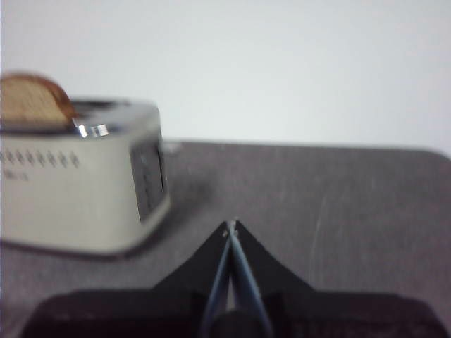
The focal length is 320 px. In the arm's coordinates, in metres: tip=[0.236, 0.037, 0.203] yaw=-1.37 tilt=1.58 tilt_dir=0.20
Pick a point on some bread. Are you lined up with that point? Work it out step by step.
Bread: at (33, 100)
Going straight down, the gripper lands: below the picture
Error right in the picture ≈ -0.222 m
Error up in the picture ≈ 0.254 m
Picture right, in the arm's axes = (cos(yaw), sin(yaw)) = (cos(-1.37), sin(-1.37)) = (0.199, -0.980)
Picture up, in the arm's axes = (-sin(yaw), cos(yaw)) = (0.980, 0.199)
Move = error right × picture right + error up × picture up = -0.222 × (0.199, -0.980) + 0.254 × (0.980, 0.199) = (0.205, 0.268) m
New position = tip + move = (0.236, 0.037) + (0.205, 0.268) = (0.441, 0.305) m
Length of the move = √(0.205² + 0.268²) = 0.337 m
Lined up (within 0.02 m)? 0.337 ≥ 0.02, so no
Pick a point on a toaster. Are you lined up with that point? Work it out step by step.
Toaster: at (85, 186)
Going straight down, the gripper lands: below the picture
Error right in the picture ≈ -0.159 m
Error up in the picture ≈ 0.216 m
Picture right, in the arm's axes = (cos(yaw), sin(yaw)) = (cos(-1.37), sin(-1.37)) = (0.199, -0.980)
Picture up, in the arm's axes = (-sin(yaw), cos(yaw)) = (0.980, 0.199)
Move = error right × picture right + error up × picture up = -0.159 × (0.199, -0.980) + 0.216 × (0.980, 0.199) = (0.180, 0.199) m
New position = tip + move = (0.236, 0.037) + (0.180, 0.199) = (0.416, 0.236) m
Length of the move = √(0.180² + 0.199²) = 0.268 m
Lined up (within 0.02 m)? 0.268 ≥ 0.02, so no
